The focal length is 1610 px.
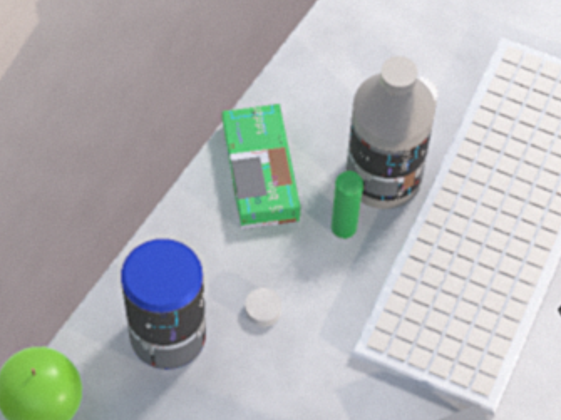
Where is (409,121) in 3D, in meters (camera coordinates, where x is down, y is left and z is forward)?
(-0.074, -0.107, 1.342)

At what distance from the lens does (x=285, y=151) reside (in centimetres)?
144.6

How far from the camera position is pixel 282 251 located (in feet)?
4.687

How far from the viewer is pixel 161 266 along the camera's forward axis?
1.282 meters

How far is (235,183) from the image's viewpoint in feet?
4.692

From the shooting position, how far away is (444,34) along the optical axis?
5.071ft

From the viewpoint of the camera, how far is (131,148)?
1992 mm

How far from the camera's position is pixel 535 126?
1478 millimetres

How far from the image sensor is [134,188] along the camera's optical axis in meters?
2.074

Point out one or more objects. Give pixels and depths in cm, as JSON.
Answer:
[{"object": "box", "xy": [260, 166], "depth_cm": 143.8}, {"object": "keyboard", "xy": [493, 226], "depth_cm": 142.9}, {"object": "bottle", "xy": [391, 134], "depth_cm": 134.6}]

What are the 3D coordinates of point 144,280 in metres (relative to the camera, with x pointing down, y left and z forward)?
(0.056, 0.108, 1.276)
